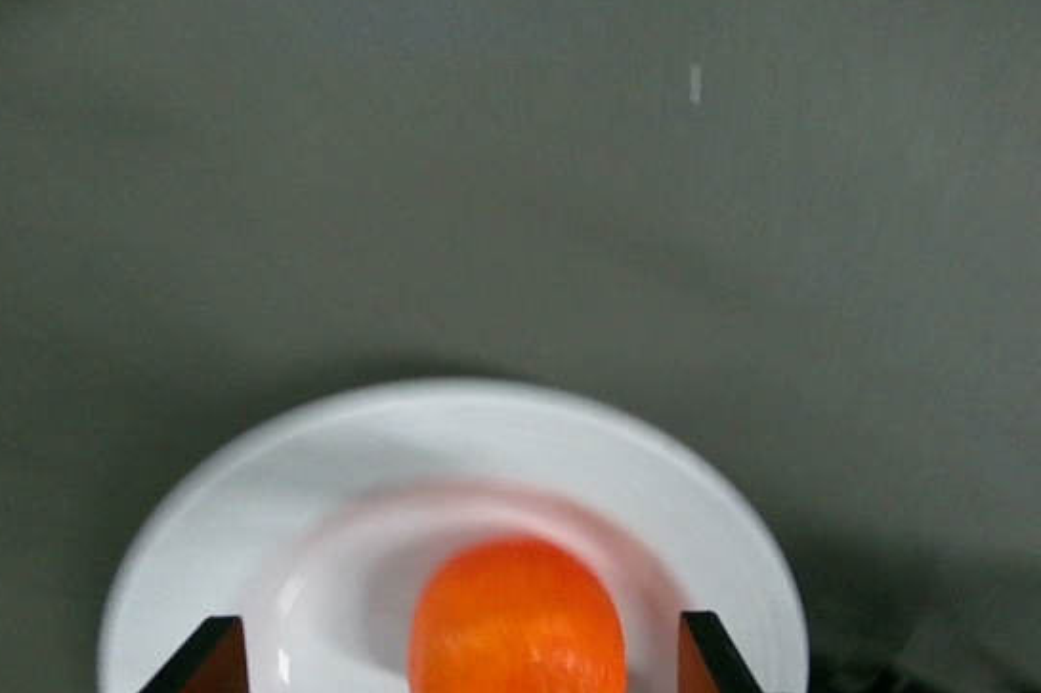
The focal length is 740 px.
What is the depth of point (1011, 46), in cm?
20.6
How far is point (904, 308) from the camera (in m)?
0.229
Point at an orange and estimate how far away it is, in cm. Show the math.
Pixel: (518, 657)
Opposite edges: (407, 658), (625, 658)
Size in pixels = 625 - 407 = 218 px
Real size ≈ 6.3 cm
Distance from the camera = focal length · real size / size in pixels = 740 · 6.3 / 218 = 21.4 cm
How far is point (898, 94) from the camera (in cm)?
20.9
